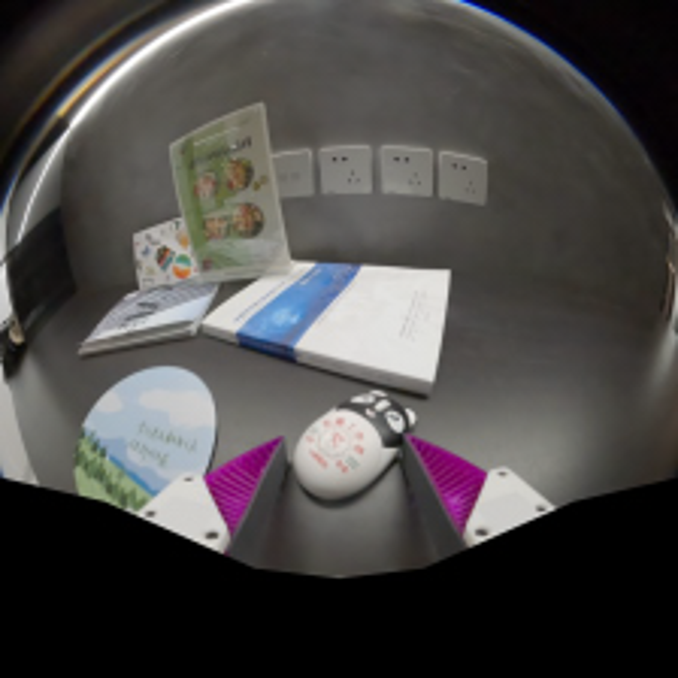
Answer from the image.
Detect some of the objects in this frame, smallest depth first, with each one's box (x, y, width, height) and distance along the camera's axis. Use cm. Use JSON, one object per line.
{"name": "white panda computer mouse", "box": [294, 390, 121, 109], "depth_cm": 15.8}
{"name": "small white book", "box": [203, 263, 248, 130], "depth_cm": 29.9}
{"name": "green picture booklet", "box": [170, 103, 121, 178], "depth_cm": 34.8}
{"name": "white wall socket", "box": [439, 151, 48, 55], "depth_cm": 35.4}
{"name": "white wall socket", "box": [381, 145, 52, 52], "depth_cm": 37.1}
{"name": "white wall socket", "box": [318, 145, 54, 49], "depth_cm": 38.5}
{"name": "small white book", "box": [79, 281, 139, 73], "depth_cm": 39.5}
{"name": "white wall socket", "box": [272, 148, 43, 52], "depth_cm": 40.1}
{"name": "white patterned card", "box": [133, 218, 64, 73], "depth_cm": 49.3}

